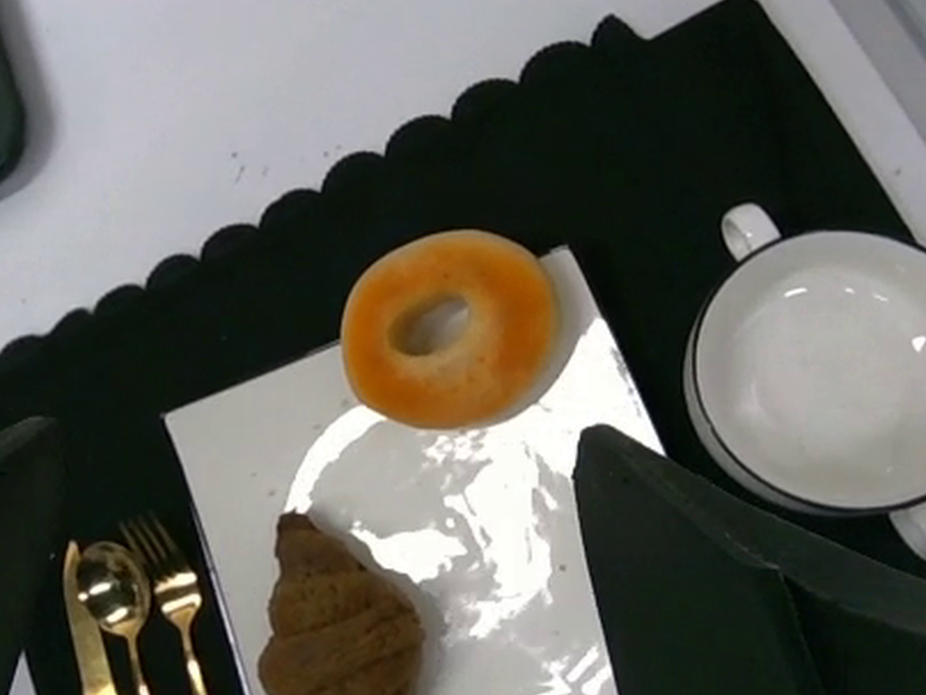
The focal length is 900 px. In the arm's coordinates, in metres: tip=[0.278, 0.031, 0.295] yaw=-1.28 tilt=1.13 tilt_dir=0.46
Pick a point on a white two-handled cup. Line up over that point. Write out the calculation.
White two-handled cup: pixel (846, 358)
Going straight down, the gripper lands at: (545, 505)
Error right in the picture ≈ 0.123 m
Error up in the picture ≈ 0.055 m
Picture right, in the arm's axes = (cos(yaw), sin(yaw)) = (cos(-1.28), sin(-1.28)) = (0.287, -0.958)
Picture up, in the arm's axes = (-sin(yaw), cos(yaw)) = (0.958, 0.287)
Move = error right × picture right + error up × picture up = 0.123 × (0.287, -0.958) + 0.055 × (0.958, 0.287) = (0.088, -0.102) m
Target = tip + move = (0.278, 0.031) + (0.088, -0.102) = (0.366, -0.071) m
Distance to move = √(0.088² + (-0.102)²) = 0.135 m
Lined up before the move (within 0.02 m)? 0.135 ≥ 0.02, so no
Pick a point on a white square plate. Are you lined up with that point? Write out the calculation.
White square plate: pixel (514, 542)
Going straight down, the gripper lands at: (545, 505)
Error right in the picture ≈ -0.014 m
Error up in the picture ≈ -0.016 m
Picture right, in the arm's axes = (cos(yaw), sin(yaw)) = (cos(-1.28), sin(-1.28)) = (0.287, -0.958)
Picture up, in the arm's axes = (-sin(yaw), cos(yaw)) = (0.958, 0.287)
Move = error right × picture right + error up × picture up = -0.014 × (0.287, -0.958) + (-0.016) × (0.958, 0.287) = (-0.019, 0.009) m
Target = tip + move = (0.278, 0.031) + (-0.019, 0.009) = (0.259, 0.040) m
Distance to move = √((-0.019)² + 0.009²) = 0.021 m
Lined up (within 0.02 m)? 0.021 ≥ 0.02, so no
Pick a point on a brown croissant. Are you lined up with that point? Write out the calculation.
Brown croissant: pixel (342, 652)
Going straight down, the gripper lands at: (545, 505)
Error right in the picture ≈ -0.080 m
Error up in the picture ≈ -0.061 m
Picture right, in the arm's axes = (cos(yaw), sin(yaw)) = (cos(-1.28), sin(-1.28)) = (0.287, -0.958)
Picture up, in the arm's axes = (-sin(yaw), cos(yaw)) = (0.958, 0.287)
Move = error right × picture right + error up × picture up = -0.080 × (0.287, -0.958) + (-0.061) × (0.958, 0.287) = (-0.081, 0.059) m
Target = tip + move = (0.278, 0.031) + (-0.081, 0.059) = (0.197, 0.090) m
Distance to move = √((-0.081)² + 0.059²) = 0.100 m
Lined up (within 0.02 m)? 0.100 ≥ 0.02, so no
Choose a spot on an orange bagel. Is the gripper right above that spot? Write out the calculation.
Orange bagel: pixel (450, 326)
Going straight down, the gripper lands at: (545, 505)
Error right in the picture ≈ -0.033 m
Error up in the picture ≈ 0.075 m
Picture right, in the arm's axes = (cos(yaw), sin(yaw)) = (cos(-1.28), sin(-1.28)) = (0.287, -0.958)
Picture up, in the arm's axes = (-sin(yaw), cos(yaw)) = (0.958, 0.287)
Move = error right × picture right + error up × picture up = -0.033 × (0.287, -0.958) + 0.075 × (0.958, 0.287) = (0.062, 0.053) m
Target = tip + move = (0.278, 0.031) + (0.062, 0.053) = (0.340, 0.084) m
Distance to move = √(0.062² + 0.053²) = 0.082 m
Lined up (within 0.02 m)? 0.082 ≥ 0.02, so no
